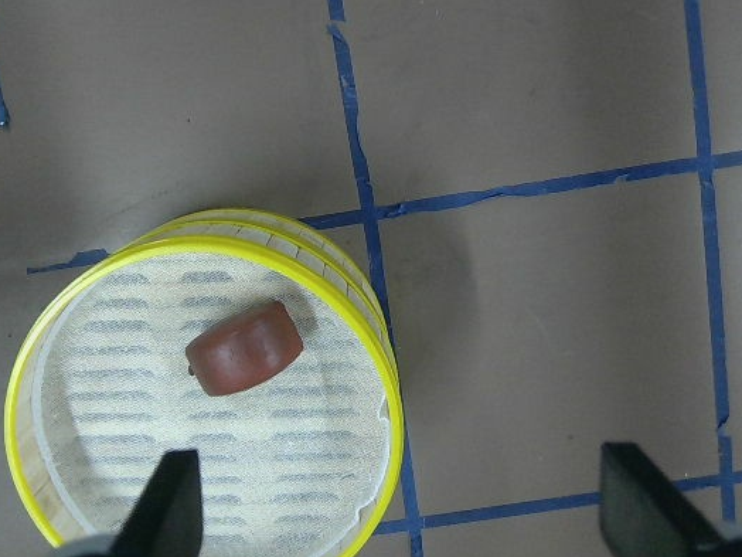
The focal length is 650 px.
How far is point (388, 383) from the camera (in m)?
0.355
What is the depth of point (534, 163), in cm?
45.9
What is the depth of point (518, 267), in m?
0.470
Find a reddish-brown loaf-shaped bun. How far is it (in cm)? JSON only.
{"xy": [245, 350], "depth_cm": 36.3}
